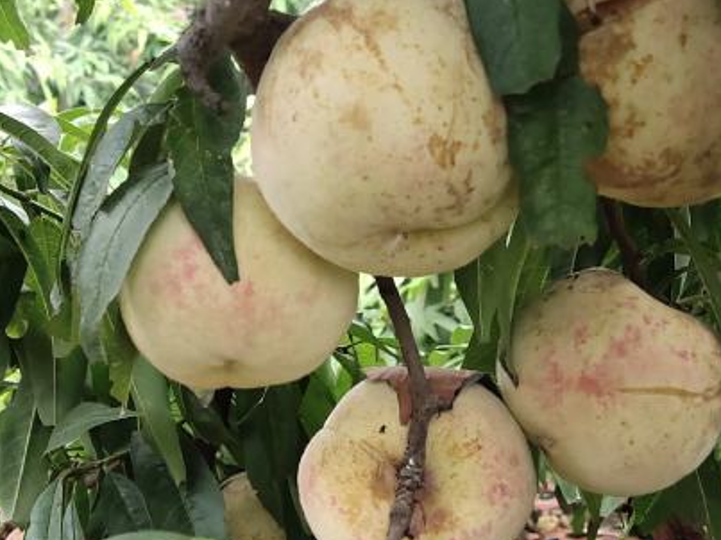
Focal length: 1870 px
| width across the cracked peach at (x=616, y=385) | 8 centimeters |
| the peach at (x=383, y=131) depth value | 50 centimeters |
